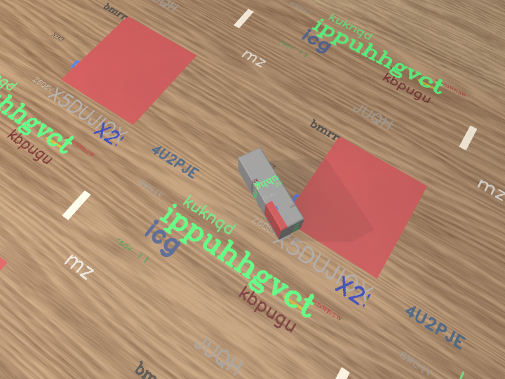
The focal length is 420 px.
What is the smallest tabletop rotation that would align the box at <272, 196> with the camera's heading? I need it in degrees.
Around 32°
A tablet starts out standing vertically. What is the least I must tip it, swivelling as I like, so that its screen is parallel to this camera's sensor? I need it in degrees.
Around 67°
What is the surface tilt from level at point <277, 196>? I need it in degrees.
Around 0°
